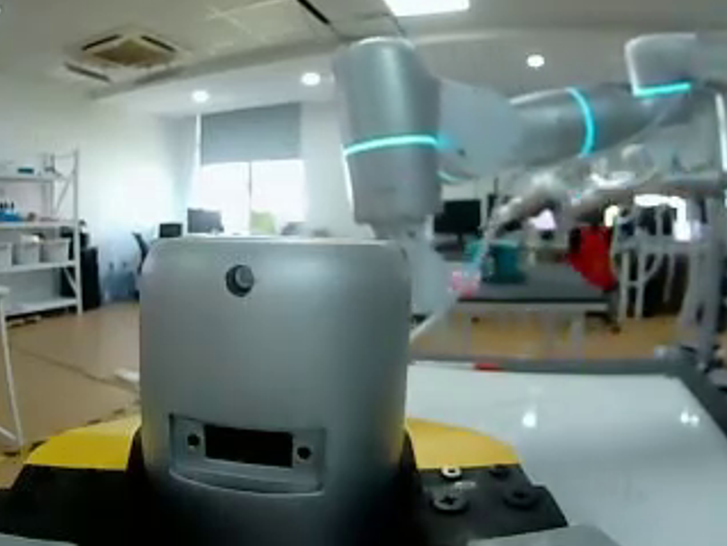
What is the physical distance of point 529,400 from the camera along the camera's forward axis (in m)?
0.680

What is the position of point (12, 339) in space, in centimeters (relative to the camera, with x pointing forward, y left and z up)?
(319.5, 282.2, -63.9)

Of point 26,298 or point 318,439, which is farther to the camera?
point 26,298

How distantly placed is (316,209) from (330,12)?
2.356m

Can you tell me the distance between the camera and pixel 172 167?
582.0 centimetres

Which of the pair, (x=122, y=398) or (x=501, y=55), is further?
(x=501, y=55)

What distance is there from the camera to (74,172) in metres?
4.374

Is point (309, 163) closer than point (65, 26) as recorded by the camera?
No

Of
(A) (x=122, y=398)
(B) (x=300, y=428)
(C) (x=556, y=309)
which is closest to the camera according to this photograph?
(B) (x=300, y=428)

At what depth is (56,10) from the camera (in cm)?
263.7

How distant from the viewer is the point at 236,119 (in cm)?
544.4

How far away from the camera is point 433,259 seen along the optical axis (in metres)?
0.493

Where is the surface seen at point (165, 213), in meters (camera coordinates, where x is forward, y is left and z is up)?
(5.749, 2.497, 0.730)

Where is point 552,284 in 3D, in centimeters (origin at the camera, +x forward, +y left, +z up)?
(197.1, -81.1, -6.5)

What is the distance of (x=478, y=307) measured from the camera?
161.7 cm

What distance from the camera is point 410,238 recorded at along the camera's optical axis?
48.6 cm

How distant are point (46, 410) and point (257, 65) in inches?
137.25

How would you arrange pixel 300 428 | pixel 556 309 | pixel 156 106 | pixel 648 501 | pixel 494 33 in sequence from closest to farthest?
1. pixel 300 428
2. pixel 648 501
3. pixel 556 309
4. pixel 494 33
5. pixel 156 106

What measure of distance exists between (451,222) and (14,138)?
14.748 ft

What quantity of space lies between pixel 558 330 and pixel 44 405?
10.157 ft

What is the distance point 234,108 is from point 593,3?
4.171 meters

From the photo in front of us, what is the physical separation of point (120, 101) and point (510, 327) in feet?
16.034

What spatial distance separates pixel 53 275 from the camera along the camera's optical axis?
14.174 ft
